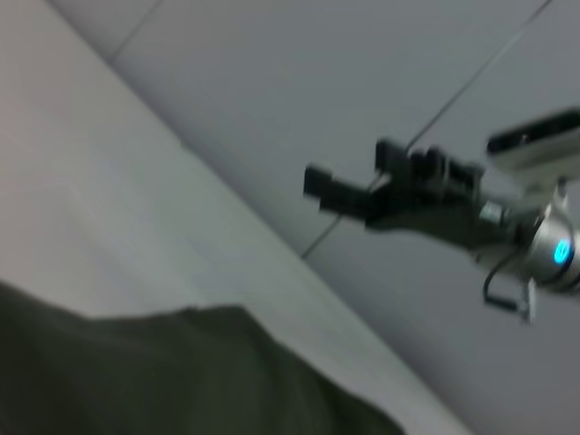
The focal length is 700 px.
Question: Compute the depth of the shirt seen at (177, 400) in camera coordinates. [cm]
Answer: 31.6 cm.

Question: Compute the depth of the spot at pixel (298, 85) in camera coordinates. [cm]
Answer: 91.0 cm.

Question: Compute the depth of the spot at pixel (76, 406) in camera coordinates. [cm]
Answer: 27.9 cm.

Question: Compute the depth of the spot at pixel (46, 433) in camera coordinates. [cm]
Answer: 27.4 cm.

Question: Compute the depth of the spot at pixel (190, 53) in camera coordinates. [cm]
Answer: 95.3 cm.

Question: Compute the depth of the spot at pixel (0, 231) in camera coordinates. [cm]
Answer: 40.8 cm.

